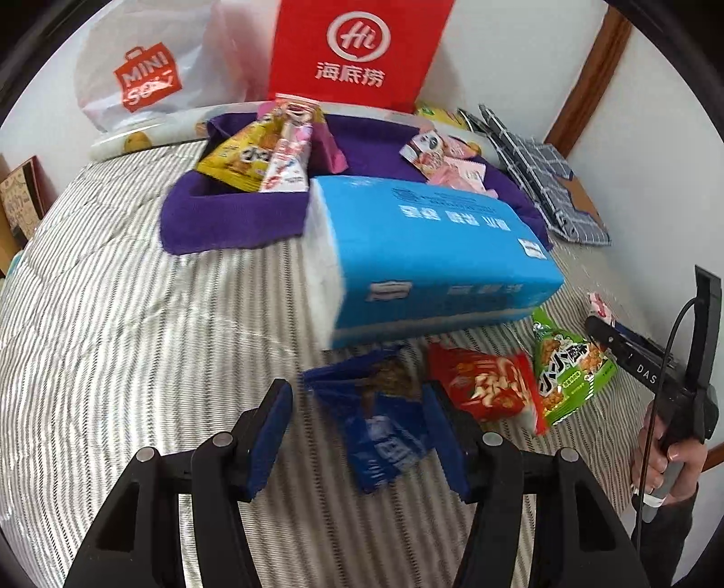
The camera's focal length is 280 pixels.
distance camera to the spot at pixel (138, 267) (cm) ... 14.9
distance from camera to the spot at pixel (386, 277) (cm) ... 10.8
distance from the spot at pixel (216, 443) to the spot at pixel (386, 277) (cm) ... 8.5
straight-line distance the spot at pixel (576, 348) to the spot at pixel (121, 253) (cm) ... 32.5
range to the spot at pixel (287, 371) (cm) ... 13.5
